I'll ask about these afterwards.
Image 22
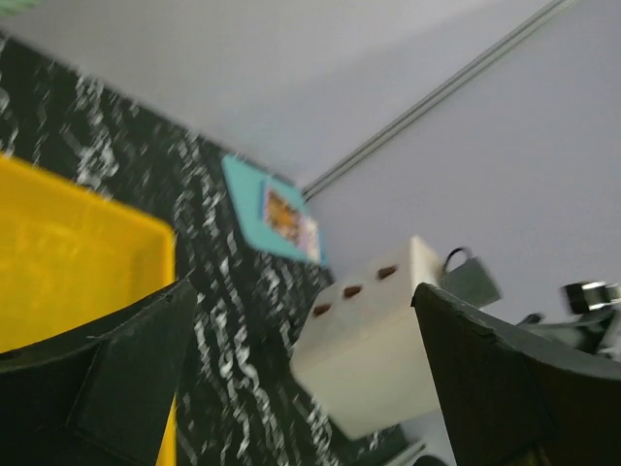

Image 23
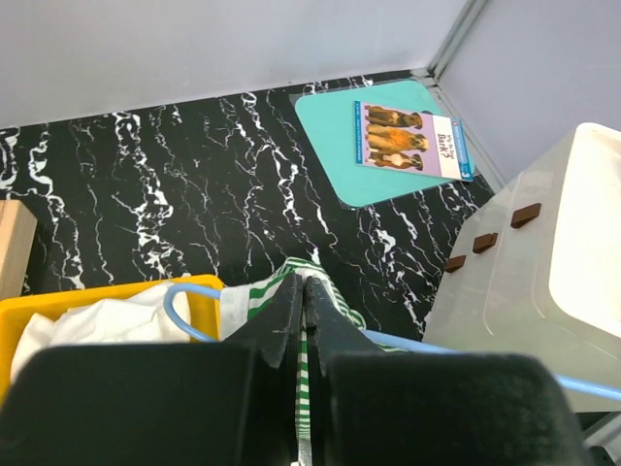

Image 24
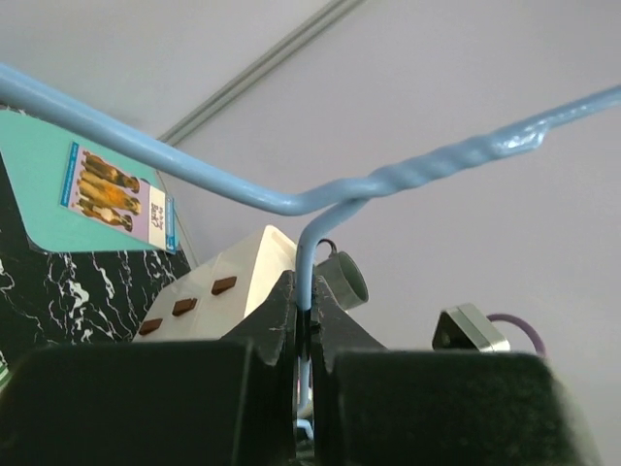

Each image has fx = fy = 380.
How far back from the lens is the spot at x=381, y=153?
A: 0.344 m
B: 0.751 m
B: 0.751 m
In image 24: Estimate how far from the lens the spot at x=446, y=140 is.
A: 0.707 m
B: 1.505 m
A: 0.707 m
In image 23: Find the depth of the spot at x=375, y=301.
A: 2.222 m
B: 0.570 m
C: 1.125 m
B: 0.570 m
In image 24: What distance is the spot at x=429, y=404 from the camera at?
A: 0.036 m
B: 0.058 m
A: 0.036 m
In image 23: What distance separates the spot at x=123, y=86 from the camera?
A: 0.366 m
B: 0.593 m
B: 0.593 m
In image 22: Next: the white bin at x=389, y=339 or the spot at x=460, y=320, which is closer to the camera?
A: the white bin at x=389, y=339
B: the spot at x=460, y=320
B: the spot at x=460, y=320
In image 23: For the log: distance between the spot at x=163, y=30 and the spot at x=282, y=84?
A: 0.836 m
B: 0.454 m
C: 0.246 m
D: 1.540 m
C: 0.246 m
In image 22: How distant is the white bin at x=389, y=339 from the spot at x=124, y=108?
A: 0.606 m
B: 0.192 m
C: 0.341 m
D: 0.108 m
A: 0.606 m
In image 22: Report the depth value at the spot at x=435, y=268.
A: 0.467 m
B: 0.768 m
B: 0.768 m
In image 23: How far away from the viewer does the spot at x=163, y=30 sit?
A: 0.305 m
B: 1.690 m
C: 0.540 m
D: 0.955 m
C: 0.540 m
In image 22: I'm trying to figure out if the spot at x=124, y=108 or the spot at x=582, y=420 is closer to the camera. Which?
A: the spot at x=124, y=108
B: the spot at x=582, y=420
B: the spot at x=582, y=420
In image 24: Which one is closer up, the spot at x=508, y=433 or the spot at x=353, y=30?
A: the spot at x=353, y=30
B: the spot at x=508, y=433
B: the spot at x=508, y=433
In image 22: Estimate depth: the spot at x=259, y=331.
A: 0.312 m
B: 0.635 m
B: 0.635 m
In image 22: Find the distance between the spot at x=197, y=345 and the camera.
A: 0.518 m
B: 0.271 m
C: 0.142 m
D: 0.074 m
A: 0.518 m
